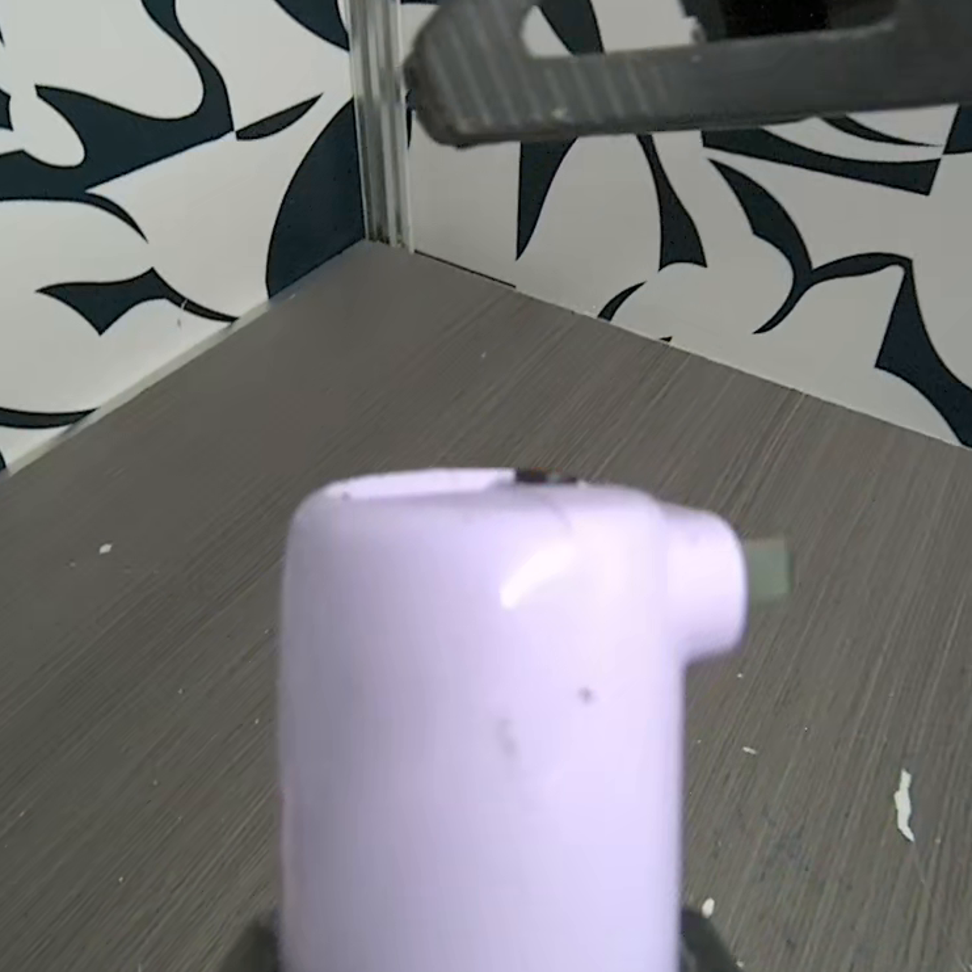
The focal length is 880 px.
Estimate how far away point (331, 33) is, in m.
0.779
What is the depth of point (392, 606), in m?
0.066
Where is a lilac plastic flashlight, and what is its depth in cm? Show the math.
Location: (501, 610)
Edge pixels: (283, 878), (678, 878)
Size in pixels = 678 − 283 = 395 px
Real size ≈ 3.2 cm
Distance from the camera = focal length × real size / size in pixels = 880 × 3.2 / 395 = 7.1 cm
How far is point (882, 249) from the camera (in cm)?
65.5
